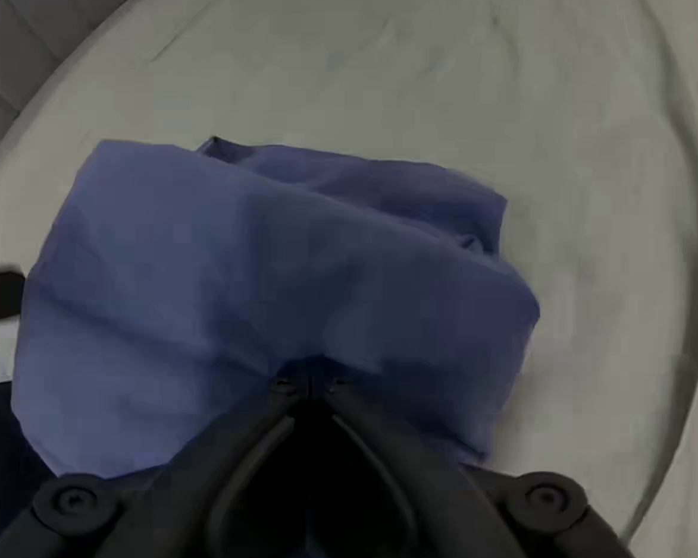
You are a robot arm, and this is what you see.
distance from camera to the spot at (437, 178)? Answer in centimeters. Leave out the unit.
13.4
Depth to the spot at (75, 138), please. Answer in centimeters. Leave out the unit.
26.1
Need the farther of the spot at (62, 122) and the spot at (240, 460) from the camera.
spot at (62, 122)
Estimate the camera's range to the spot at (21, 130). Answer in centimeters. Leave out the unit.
37.1
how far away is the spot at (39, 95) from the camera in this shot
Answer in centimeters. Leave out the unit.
42.7
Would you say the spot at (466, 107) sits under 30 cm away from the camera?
Yes.
